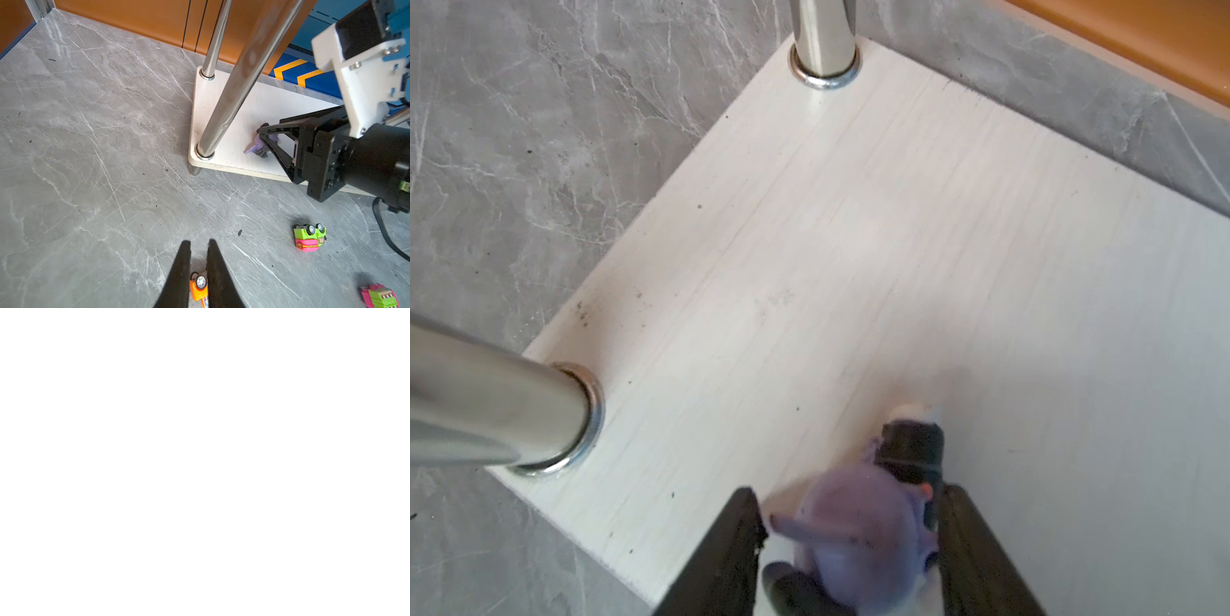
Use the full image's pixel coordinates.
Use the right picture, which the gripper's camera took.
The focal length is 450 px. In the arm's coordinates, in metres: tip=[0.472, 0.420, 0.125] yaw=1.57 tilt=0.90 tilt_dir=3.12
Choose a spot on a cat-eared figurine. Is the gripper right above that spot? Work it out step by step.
Cat-eared figurine: at (867, 537)
Where the gripper would land: (841, 506)
Gap right in the image ≈ 0.006 m
Gap up in the image ≈ -0.006 m
Image right, in the arm's axes = (cos(yaw), sin(yaw)) = (cos(1.57), sin(1.57)) = (0.001, 1.000)
Image up, in the arm's axes = (-sin(yaw), cos(yaw)) = (-1.000, 0.001)
Move = gap right · image right + gap up · image up = 0.006 · (0.001, 1.000) + (-0.006) · (-1.000, 0.001) = (0.006, 0.006) m
New position = tip + move = (0.472, 0.420) + (0.006, 0.006) = (0.478, 0.426) m
Distance to move = √(0.006² + 0.006²) = 0.008 m
Lined up (within 0.02 m)? 0.008 < 0.02, so yes
